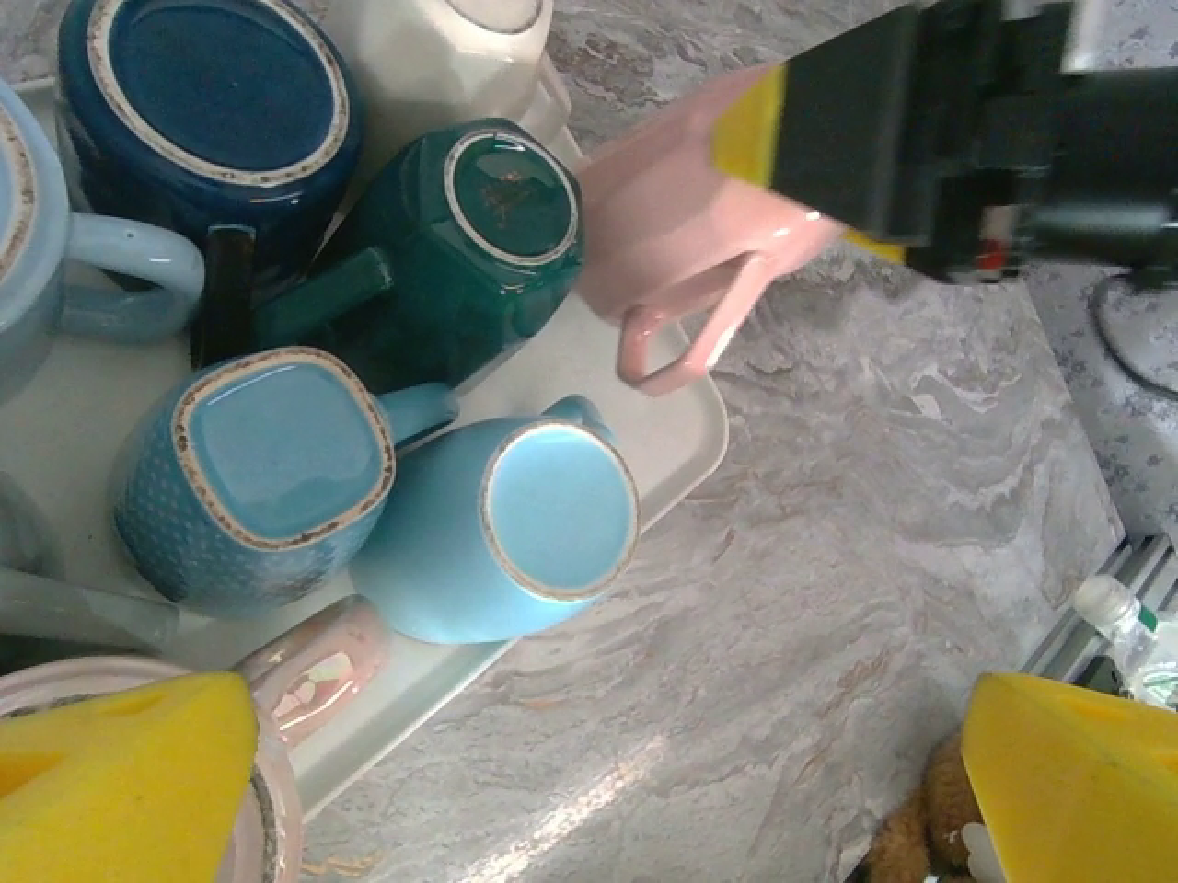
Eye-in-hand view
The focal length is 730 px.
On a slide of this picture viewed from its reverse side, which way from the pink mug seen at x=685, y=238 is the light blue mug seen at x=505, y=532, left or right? Right.
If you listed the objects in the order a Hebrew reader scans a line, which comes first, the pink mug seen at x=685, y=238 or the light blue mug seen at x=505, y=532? The pink mug.
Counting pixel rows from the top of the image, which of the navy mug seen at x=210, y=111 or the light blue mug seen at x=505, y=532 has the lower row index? The navy mug.
